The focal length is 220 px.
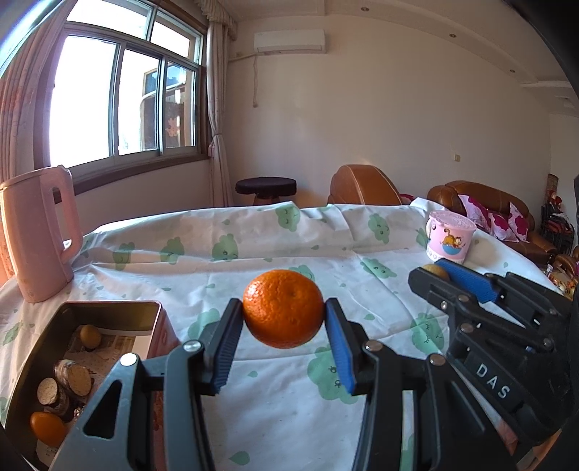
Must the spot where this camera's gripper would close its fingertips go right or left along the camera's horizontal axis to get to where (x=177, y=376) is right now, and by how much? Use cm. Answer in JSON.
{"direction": "left", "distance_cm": 3.4}

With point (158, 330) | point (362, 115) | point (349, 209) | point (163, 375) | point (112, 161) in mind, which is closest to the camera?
point (163, 375)

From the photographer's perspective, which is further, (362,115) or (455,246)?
(362,115)

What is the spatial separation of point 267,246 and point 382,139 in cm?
237.7

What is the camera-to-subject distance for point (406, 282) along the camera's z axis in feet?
0.95

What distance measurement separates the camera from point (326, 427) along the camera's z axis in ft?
0.40

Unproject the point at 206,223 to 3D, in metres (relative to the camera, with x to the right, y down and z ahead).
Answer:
(-0.133, -0.044, 0.368)

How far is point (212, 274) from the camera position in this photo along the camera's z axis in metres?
0.31

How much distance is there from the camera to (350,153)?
7.224 feet

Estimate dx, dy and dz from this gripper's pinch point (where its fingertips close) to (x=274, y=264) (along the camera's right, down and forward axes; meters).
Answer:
(-0.014, -0.010, 0.204)

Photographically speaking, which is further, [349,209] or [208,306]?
[349,209]

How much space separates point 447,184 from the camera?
2.06 meters

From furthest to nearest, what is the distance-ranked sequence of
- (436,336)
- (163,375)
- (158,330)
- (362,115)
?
1. (362,115)
2. (436,336)
3. (158,330)
4. (163,375)

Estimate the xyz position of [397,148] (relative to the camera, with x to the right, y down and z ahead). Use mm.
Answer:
(1287, -1122, 2082)

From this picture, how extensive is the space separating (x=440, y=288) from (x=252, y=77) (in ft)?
9.03

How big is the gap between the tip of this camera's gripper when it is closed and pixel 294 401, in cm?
8.8

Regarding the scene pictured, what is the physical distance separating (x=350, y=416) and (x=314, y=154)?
8.041 ft

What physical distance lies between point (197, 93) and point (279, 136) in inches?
40.44

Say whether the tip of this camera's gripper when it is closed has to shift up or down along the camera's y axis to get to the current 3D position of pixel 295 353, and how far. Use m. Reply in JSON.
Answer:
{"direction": "down", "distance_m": 0.064}

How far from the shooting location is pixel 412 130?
1956 millimetres

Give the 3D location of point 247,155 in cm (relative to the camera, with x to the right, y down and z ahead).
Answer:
(-41.1, -106.0, 235.2)

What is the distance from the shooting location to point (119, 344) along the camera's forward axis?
0.17 meters

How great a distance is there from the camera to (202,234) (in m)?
0.36

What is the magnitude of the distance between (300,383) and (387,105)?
8.815 ft

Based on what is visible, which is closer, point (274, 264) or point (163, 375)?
point (163, 375)

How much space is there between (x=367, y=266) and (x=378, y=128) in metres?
2.36

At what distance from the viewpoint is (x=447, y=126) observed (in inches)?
71.70
